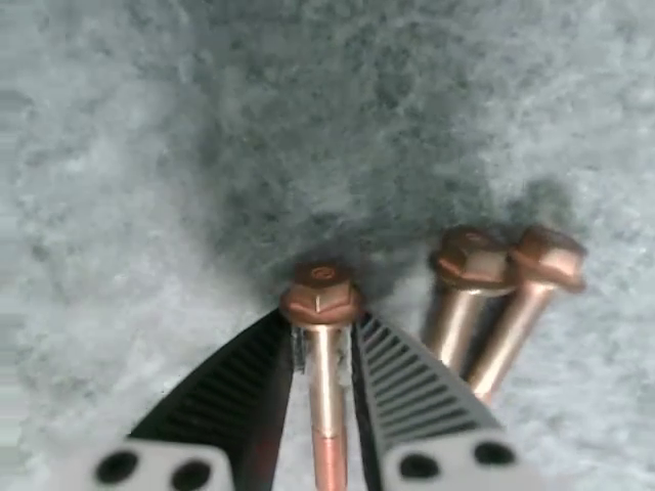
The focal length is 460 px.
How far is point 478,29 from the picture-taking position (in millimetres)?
98

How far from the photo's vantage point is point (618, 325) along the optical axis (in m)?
0.128

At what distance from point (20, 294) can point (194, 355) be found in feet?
0.141

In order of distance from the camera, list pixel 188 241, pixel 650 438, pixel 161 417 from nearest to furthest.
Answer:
pixel 161 417, pixel 188 241, pixel 650 438

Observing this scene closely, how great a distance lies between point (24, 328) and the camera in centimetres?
11.3

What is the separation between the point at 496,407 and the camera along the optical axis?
134 mm

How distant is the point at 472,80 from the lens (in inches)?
4.01

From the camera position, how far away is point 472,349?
122mm

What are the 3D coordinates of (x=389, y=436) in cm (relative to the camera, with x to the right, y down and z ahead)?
(1.1, 3.3, 8.1)

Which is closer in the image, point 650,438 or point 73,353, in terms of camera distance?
point 73,353

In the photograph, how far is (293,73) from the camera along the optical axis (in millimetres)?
98

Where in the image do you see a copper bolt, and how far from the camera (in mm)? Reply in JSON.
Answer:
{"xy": [323, 408], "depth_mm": 114}

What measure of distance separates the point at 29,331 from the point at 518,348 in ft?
0.399

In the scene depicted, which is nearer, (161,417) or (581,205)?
(161,417)

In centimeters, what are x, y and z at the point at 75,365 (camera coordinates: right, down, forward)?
(-6.4, 3.1, 11.8)

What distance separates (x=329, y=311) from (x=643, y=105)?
0.087 m

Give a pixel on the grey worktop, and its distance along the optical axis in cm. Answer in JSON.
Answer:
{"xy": [122, 153], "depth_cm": 10.0}

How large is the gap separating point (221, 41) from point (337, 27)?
0.078 ft

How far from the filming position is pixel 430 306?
120mm
